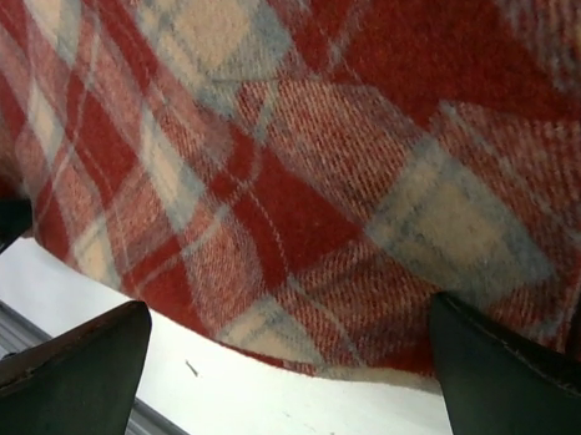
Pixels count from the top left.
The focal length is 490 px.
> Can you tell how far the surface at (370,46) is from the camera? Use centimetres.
12.9 cm or so.
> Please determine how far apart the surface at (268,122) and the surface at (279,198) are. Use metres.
They're about 0.026 m apart.
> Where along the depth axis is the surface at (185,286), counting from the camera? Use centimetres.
Estimated at 22.1 cm.
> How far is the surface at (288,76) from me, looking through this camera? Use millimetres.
150 mm or so.
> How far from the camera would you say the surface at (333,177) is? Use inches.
Looks like 5.9 in.
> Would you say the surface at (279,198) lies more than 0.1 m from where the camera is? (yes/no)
yes
